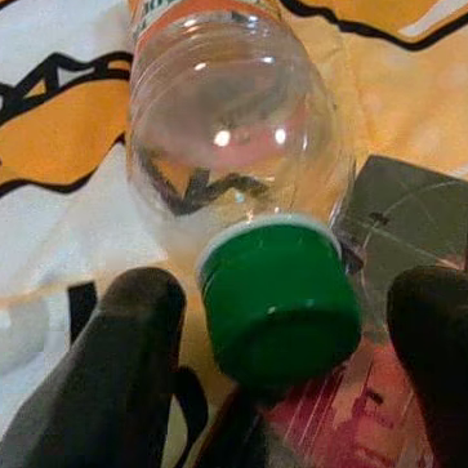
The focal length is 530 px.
The green cap measures 0.03 meters across.
The real-world distance between the green cap at (280, 299) and the plastic bottle at (243, 164) is approximately 0.04 meters.
The plastic bottle lies at roughly 0.12 meters from the camera.
